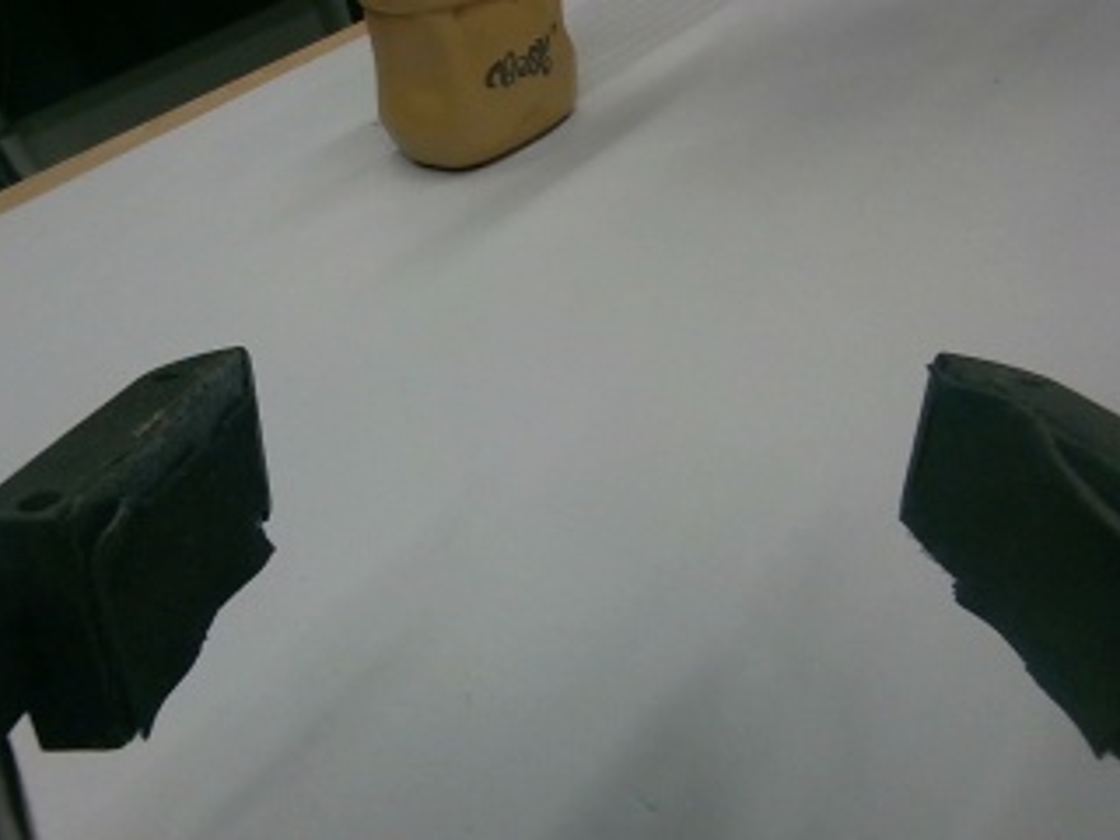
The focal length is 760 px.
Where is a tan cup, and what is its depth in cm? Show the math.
Location: (477, 68)
Endpoints: (379, 84), (575, 84)
Apparent size = 575 - 379 = 196 px
Physical size ≈ 7.9 cm
Distance = focal length · physical size / apparent size = 760 · 7.9 / 196 = 30.6 cm
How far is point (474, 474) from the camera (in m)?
0.19
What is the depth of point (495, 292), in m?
0.24
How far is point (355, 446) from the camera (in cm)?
20.3
